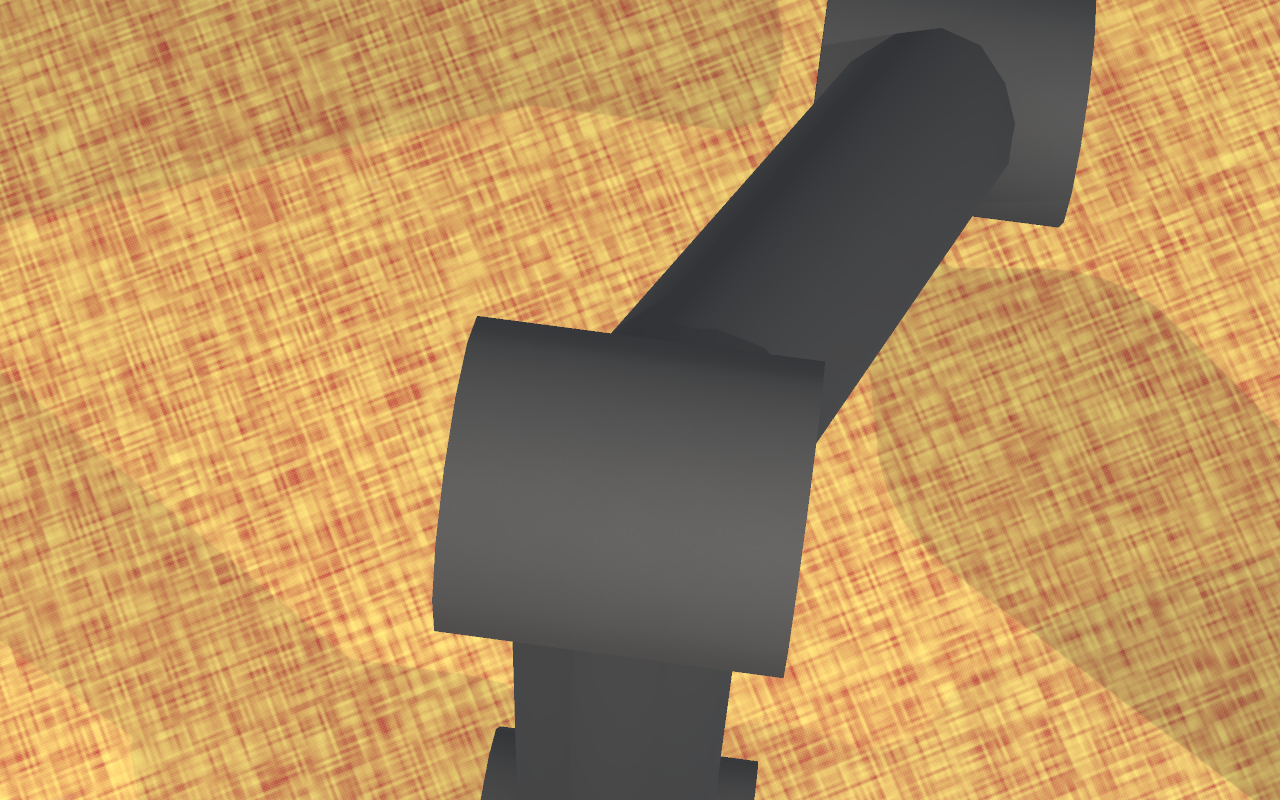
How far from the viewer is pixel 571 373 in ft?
2.178

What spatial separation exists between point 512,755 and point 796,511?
0.261m

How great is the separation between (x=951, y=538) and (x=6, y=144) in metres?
0.343

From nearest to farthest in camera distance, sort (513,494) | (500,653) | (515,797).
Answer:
(513,494) < (515,797) < (500,653)

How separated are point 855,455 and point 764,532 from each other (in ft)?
1.339

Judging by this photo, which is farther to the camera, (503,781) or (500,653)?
(500,653)

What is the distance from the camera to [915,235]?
2.621 ft

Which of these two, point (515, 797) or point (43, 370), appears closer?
point (515, 797)

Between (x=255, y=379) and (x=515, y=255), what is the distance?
9.6 centimetres

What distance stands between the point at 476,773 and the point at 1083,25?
1.031 ft

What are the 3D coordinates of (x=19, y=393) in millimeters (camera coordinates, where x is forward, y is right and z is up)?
(1063, -204, 2)

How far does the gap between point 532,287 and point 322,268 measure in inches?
2.77

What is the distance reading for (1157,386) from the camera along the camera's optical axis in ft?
3.490

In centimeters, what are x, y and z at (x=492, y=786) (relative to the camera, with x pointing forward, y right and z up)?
(88.3, -4.0, -10.6)

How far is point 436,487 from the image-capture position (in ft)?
3.460

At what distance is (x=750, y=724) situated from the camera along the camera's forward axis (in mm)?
1033

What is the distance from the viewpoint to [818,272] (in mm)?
746

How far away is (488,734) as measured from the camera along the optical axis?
1032mm

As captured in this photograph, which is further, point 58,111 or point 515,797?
point 58,111

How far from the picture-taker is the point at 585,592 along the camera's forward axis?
2.165ft

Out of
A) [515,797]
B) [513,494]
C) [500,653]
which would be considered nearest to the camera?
[513,494]

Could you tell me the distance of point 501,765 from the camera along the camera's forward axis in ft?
2.914

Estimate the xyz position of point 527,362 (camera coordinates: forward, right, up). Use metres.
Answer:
(0.665, -0.023, 0.008)
